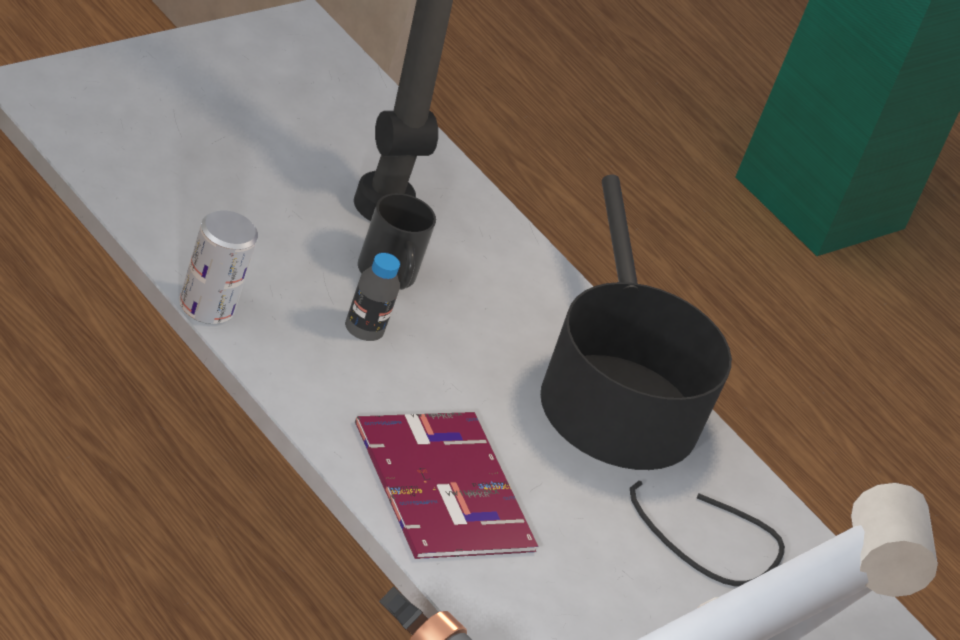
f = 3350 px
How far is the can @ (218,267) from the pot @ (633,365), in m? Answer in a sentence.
That's roughly 0.54 m.
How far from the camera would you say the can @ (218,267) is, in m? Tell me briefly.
Estimated at 3.79 m.
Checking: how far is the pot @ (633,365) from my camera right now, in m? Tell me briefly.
4.00 m, roughly.
